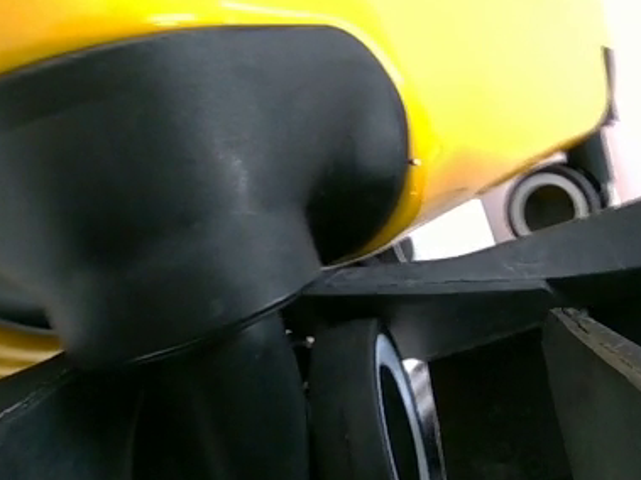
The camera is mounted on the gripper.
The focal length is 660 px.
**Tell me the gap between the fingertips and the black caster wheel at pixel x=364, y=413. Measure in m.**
0.031 meters

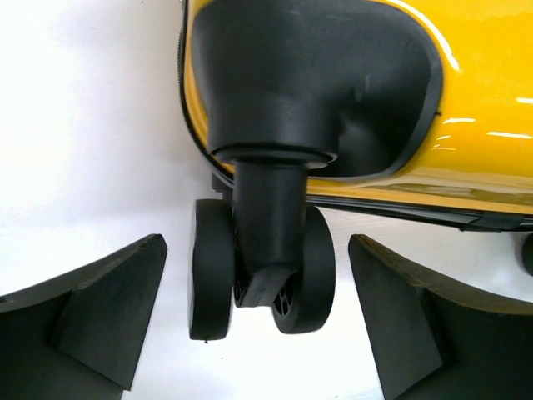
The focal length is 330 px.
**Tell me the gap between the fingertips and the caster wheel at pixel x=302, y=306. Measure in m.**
0.041 meters

